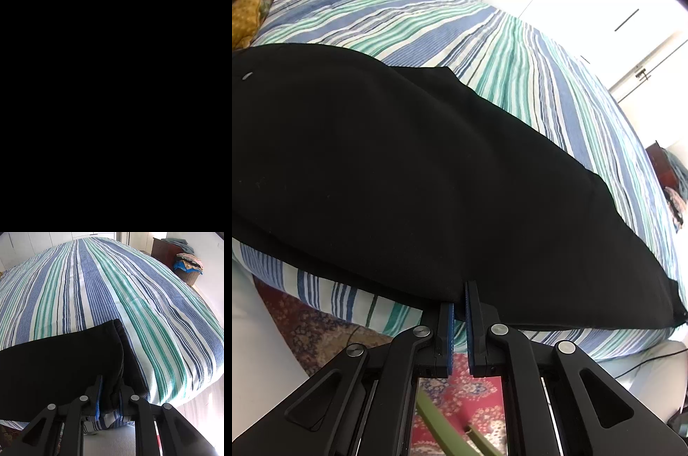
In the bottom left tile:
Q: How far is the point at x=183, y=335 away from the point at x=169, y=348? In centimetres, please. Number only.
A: 5.0
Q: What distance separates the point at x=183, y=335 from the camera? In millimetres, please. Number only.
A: 165
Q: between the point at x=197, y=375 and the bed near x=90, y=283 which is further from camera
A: bed near x=90, y=283
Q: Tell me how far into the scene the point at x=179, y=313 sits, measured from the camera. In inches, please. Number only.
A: 7.8
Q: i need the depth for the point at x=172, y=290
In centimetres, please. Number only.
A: 23.9
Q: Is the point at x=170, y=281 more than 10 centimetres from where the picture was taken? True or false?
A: true
